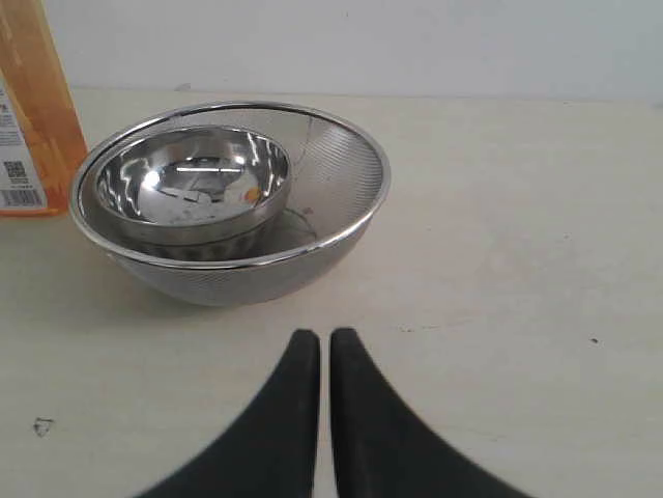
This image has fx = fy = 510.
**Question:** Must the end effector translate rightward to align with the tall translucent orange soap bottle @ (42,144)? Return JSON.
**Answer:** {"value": false}

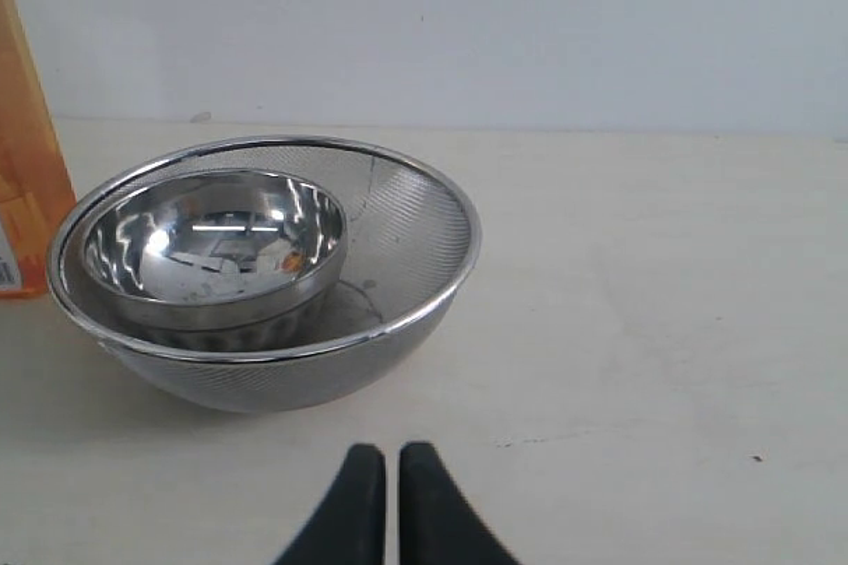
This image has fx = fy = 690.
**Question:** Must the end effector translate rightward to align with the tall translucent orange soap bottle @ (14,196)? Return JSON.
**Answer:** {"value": false}

